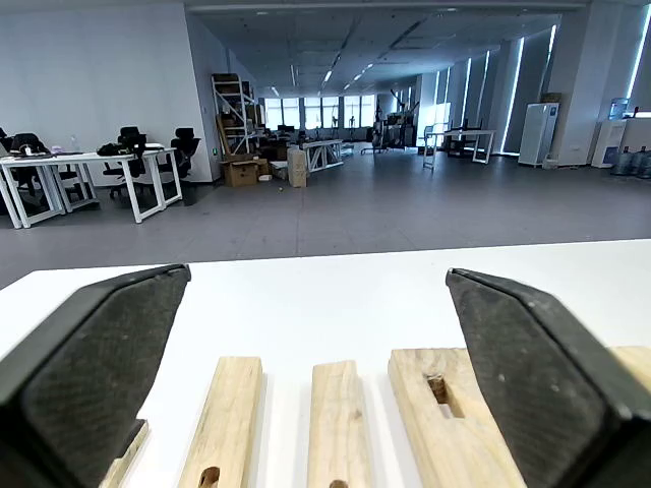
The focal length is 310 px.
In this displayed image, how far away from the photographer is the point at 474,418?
19.4 centimetres

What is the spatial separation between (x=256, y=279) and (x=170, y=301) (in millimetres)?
348

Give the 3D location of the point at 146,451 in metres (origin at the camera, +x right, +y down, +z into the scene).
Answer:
(-0.119, 0.129, 0.207)

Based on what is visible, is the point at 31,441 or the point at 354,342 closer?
the point at 31,441

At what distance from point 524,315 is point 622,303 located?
420 mm

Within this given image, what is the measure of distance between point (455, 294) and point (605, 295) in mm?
410

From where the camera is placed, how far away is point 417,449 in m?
0.190

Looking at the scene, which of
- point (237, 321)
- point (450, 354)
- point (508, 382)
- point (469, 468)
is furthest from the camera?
point (237, 321)

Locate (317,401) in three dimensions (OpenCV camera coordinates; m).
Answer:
(-0.005, 0.098, 0.213)

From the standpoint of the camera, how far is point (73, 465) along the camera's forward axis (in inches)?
1.99

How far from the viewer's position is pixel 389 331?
318 mm

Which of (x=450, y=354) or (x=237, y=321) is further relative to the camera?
(x=237, y=321)

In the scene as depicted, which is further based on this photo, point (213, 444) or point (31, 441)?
point (213, 444)

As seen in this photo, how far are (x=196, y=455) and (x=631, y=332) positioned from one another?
0.402 metres

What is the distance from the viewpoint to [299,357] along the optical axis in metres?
0.287

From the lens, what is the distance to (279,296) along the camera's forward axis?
0.389 meters

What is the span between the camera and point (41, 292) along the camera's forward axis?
0.413 metres

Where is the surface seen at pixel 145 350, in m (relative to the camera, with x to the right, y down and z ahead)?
(-0.043, 0.022, 0.074)

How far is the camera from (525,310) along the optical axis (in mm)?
62

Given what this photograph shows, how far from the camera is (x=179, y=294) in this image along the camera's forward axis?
0.300ft

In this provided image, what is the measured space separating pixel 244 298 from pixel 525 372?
0.355 meters

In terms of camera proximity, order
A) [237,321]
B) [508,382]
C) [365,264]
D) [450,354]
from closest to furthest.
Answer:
[508,382] → [450,354] → [237,321] → [365,264]

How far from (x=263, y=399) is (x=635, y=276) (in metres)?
0.500
